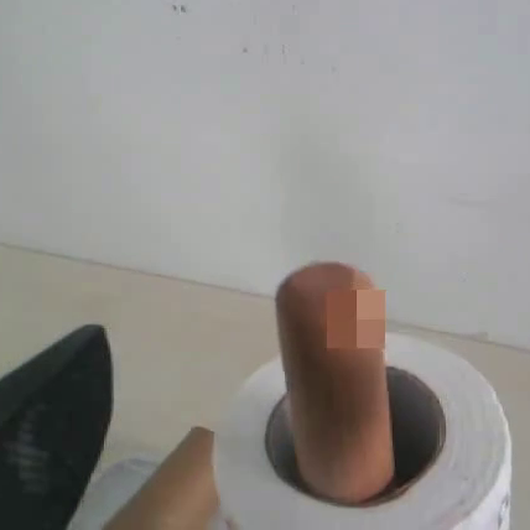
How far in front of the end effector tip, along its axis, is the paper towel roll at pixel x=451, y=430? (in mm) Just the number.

36

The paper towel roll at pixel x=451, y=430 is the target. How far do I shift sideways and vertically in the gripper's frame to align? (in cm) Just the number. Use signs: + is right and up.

(+3.3, -4.6)

